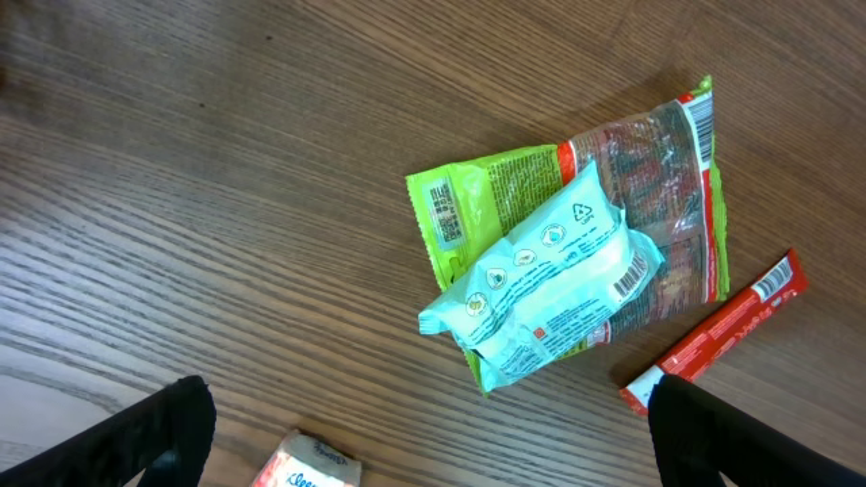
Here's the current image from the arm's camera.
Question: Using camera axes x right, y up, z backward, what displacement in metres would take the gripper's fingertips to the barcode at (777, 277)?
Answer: [0.233, 0.011, -0.199]

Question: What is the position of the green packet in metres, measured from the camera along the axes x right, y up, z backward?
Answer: [0.021, 0.026, -0.235]

